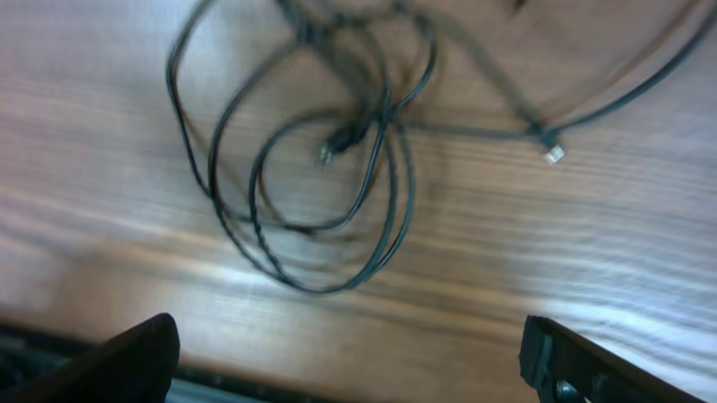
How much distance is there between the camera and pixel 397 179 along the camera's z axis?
0.740 feet

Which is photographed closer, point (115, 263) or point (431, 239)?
point (431, 239)

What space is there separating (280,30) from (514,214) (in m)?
0.176

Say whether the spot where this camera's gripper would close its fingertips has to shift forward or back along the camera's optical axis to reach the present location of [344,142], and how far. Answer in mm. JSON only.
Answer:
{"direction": "forward", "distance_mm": 129}

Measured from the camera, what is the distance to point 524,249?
0.735ft

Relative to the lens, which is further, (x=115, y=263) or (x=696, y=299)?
(x=115, y=263)

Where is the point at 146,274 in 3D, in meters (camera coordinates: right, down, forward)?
(-0.168, 0.060, 0.292)

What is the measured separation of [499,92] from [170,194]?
228 millimetres

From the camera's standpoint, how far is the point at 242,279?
274mm

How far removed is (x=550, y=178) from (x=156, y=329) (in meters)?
0.206

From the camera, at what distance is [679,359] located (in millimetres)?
228

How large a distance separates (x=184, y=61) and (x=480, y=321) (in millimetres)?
258

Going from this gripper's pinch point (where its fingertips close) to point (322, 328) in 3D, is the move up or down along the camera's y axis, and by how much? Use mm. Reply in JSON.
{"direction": "down", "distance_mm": 62}

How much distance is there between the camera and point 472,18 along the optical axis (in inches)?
7.46

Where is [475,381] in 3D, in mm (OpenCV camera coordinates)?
(88, 132, 263)

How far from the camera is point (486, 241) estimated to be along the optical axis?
22.7 cm

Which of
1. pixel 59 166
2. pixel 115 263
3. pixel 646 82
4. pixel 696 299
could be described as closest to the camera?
pixel 646 82

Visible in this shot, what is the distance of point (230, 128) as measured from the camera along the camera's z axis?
23.6 cm

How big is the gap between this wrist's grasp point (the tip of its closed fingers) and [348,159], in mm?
146

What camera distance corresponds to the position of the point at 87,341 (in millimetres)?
333

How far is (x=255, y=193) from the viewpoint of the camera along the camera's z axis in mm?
248

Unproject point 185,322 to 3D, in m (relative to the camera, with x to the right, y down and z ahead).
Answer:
(-0.141, 0.102, 0.300)

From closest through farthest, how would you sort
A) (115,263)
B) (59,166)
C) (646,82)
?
(646,82)
(59,166)
(115,263)

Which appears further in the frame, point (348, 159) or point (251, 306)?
point (251, 306)

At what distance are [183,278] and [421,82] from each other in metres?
0.230

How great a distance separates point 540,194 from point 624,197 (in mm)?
44

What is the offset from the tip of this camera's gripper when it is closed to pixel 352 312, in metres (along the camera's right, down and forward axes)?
(-0.002, 0.047, 0.170)
